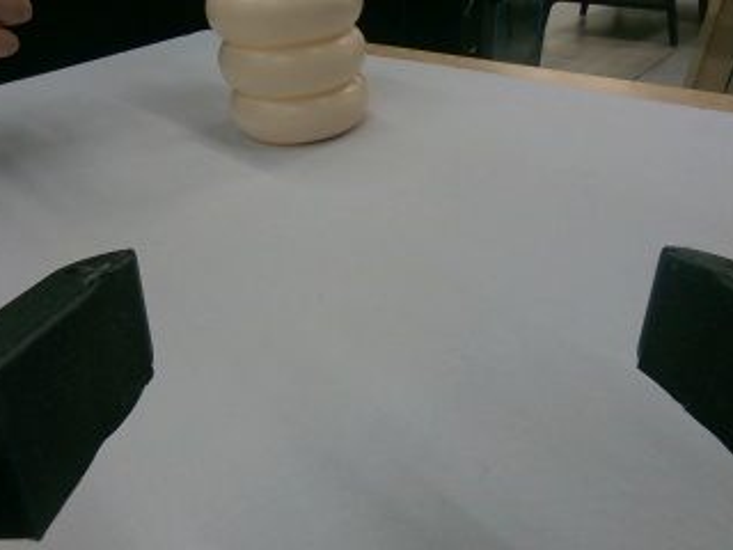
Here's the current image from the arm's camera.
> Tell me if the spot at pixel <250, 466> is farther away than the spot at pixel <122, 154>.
no
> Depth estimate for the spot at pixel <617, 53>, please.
It's about 277.1 centimetres away.
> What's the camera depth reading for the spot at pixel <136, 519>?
Depth: 14.5 centimetres.
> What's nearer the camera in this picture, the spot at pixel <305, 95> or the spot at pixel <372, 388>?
The spot at pixel <372, 388>.
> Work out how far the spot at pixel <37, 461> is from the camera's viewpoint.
Around 6.1 centimetres.
